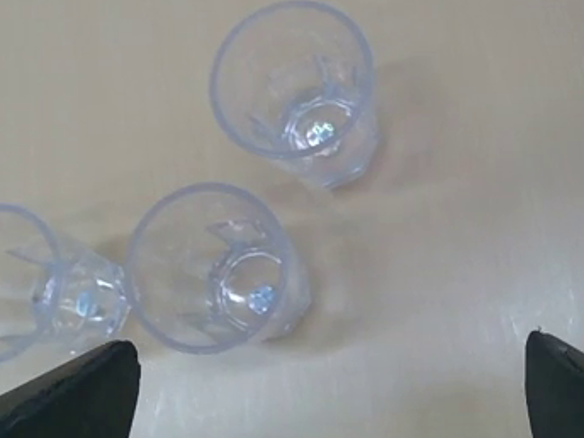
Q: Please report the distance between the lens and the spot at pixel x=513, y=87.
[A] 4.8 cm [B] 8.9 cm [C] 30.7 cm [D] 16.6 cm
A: C
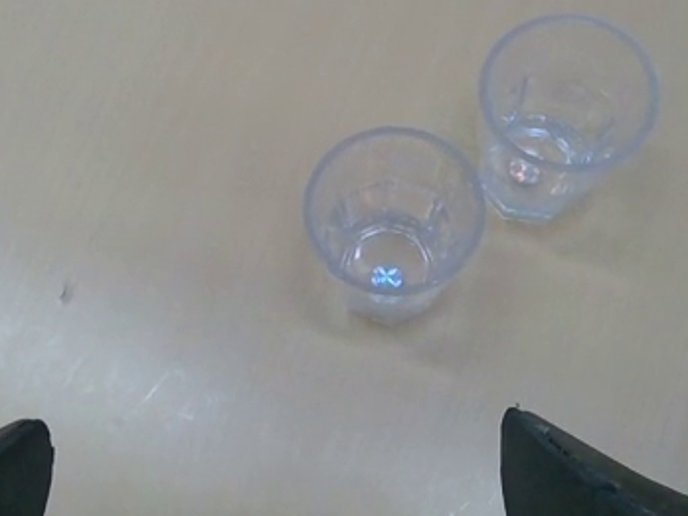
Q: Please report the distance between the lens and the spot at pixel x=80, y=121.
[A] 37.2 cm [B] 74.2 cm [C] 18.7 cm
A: A
